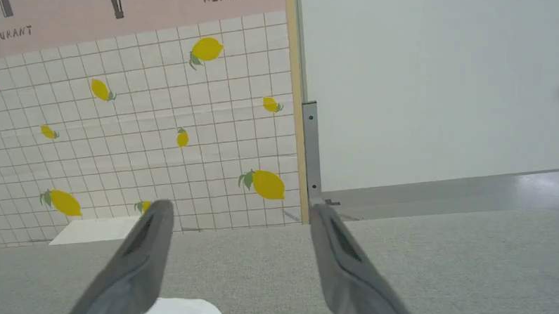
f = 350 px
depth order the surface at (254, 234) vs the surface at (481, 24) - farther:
The surface at (481, 24)
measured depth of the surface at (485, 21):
38 inches
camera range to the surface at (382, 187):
44 inches
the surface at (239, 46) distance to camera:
32 inches
